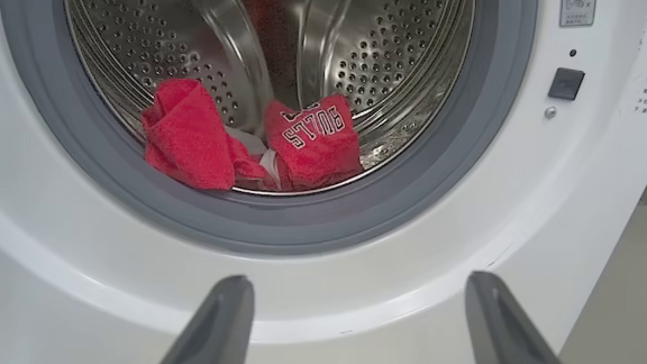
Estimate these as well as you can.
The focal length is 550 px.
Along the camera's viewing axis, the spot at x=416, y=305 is 0.467 m out.
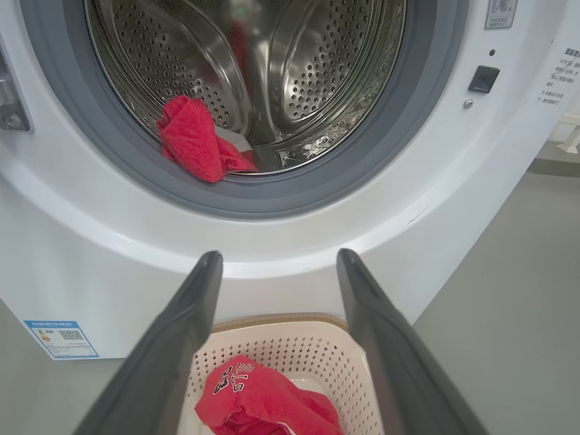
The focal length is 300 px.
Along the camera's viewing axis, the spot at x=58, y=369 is 0.415 m out.
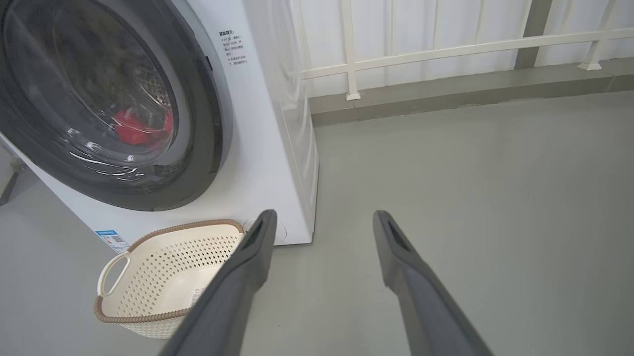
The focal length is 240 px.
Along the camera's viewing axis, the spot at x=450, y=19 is 1.115 m out.
